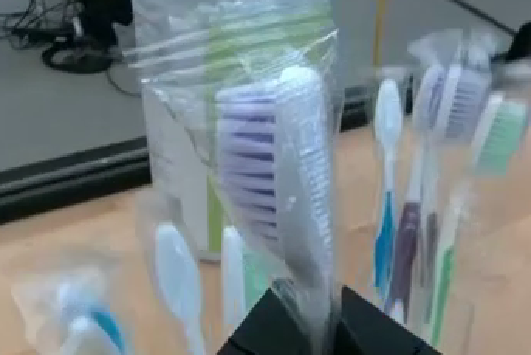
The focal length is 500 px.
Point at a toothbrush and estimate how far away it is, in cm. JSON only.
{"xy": [387, 121], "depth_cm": 23.9}
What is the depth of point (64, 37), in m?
2.369
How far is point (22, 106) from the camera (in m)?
1.996
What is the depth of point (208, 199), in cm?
31.4
